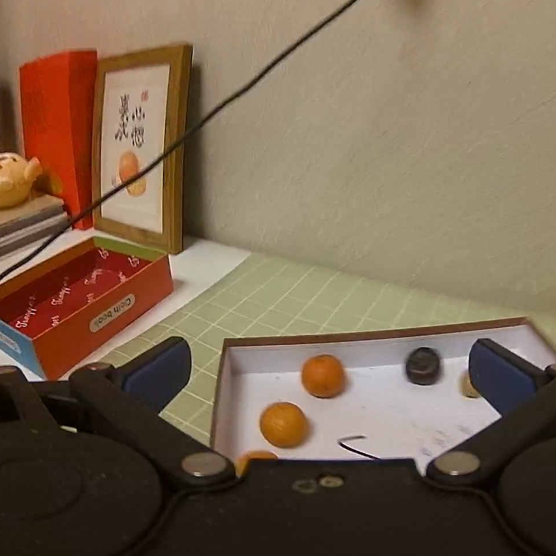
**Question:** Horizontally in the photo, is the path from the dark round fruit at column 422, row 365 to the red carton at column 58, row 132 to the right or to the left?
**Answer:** Left.

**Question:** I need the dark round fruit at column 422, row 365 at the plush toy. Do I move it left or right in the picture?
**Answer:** Left.

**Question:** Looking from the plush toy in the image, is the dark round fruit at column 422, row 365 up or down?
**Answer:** Down.

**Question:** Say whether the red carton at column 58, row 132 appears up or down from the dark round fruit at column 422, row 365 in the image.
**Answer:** Up.

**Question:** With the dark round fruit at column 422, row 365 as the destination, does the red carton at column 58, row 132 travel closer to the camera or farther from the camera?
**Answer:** Closer.

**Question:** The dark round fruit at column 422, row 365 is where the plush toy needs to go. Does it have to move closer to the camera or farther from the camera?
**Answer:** Closer.

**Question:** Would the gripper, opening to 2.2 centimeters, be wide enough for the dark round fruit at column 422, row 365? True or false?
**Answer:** False.

